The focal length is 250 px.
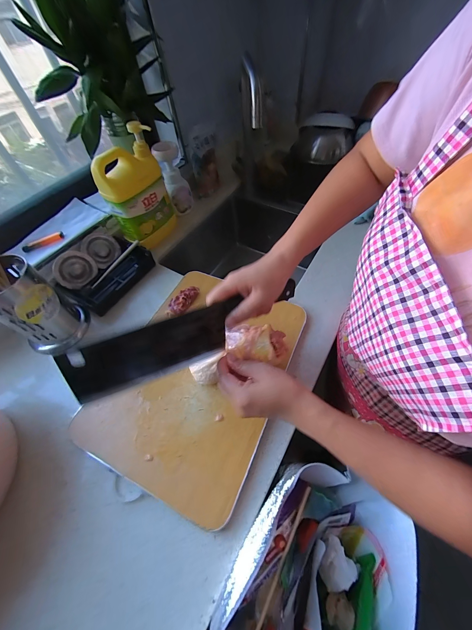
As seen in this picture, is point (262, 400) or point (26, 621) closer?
point (262, 400)

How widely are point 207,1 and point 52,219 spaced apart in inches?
28.54

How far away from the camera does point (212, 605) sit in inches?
12.42

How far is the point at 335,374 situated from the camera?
2.244ft

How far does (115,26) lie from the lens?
1.286ft

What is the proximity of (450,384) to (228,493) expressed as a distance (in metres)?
0.32

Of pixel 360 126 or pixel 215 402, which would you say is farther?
pixel 360 126

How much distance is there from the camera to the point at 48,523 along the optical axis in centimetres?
37.4

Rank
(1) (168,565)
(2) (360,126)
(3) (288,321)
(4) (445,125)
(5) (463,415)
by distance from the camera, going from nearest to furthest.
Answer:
1. (5) (463,415)
2. (4) (445,125)
3. (1) (168,565)
4. (3) (288,321)
5. (2) (360,126)

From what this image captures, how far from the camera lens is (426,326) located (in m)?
0.19

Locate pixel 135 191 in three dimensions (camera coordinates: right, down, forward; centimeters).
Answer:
(-21.5, -26.9, 54.3)

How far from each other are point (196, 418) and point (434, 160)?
1.416 feet

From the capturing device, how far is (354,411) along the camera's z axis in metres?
0.46

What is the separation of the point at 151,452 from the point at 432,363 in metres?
0.39

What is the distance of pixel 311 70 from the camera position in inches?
32.11

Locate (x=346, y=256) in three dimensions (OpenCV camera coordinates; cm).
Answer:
(27.5, -14.3, 59.8)

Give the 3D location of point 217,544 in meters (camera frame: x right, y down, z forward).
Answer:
(-0.023, 0.309, 0.346)

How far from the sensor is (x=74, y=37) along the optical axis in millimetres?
411

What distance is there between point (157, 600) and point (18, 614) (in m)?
0.17

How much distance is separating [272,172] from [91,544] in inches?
37.63

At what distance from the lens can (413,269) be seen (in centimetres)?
19.2

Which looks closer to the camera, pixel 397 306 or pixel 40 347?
pixel 397 306

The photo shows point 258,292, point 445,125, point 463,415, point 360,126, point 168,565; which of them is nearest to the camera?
point 463,415
